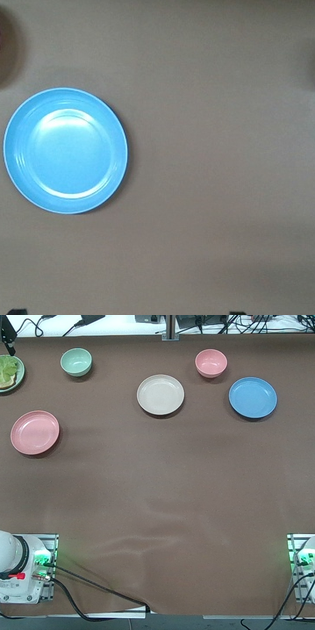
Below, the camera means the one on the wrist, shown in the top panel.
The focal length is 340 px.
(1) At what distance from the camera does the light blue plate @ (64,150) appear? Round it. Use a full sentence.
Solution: Measured from the camera, the light blue plate @ (64,150) is 22 in away.
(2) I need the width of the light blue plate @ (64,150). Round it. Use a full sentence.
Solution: To fit around the light blue plate @ (64,150), the fingers should spread 8 in.
